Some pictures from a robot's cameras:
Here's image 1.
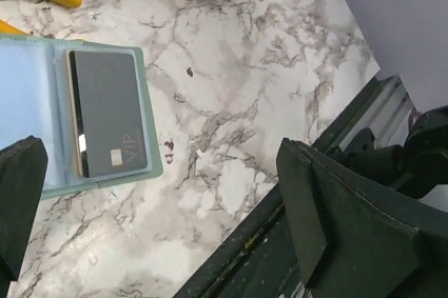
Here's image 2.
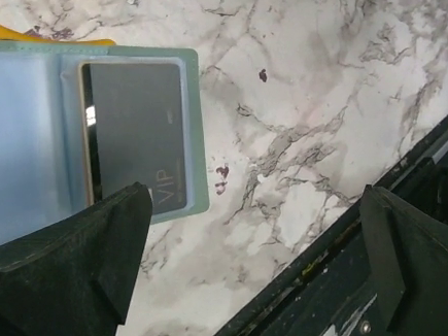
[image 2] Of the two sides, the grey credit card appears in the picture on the left.
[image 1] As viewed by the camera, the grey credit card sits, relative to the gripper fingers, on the left.
